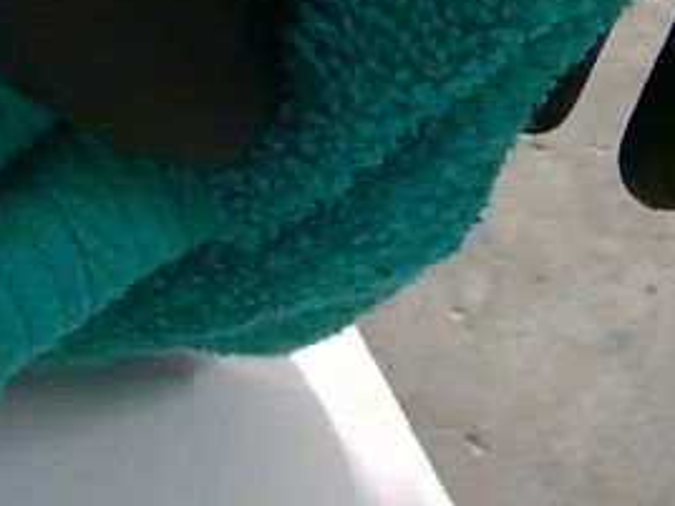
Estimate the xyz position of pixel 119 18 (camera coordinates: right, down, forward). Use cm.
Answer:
(-1.8, -1.9, 8.1)

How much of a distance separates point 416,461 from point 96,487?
0.317 ft

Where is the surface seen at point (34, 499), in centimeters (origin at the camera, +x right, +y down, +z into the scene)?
(-5.5, 4.4, 18.1)

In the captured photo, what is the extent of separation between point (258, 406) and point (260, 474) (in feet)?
0.110

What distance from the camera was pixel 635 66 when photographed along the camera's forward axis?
0.516m

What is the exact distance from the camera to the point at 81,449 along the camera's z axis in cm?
20.2

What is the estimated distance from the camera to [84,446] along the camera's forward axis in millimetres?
204

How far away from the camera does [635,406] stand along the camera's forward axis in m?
0.580

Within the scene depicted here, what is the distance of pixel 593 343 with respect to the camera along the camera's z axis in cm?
56.1

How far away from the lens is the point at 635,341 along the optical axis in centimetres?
56.6

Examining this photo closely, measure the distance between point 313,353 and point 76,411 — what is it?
10.4 cm

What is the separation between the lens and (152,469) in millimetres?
206

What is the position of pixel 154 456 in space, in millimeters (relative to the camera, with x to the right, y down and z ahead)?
(-38, 43, 211)

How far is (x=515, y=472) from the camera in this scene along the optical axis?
1.899 feet

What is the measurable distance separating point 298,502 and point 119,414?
44 millimetres

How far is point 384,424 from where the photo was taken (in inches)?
10.97
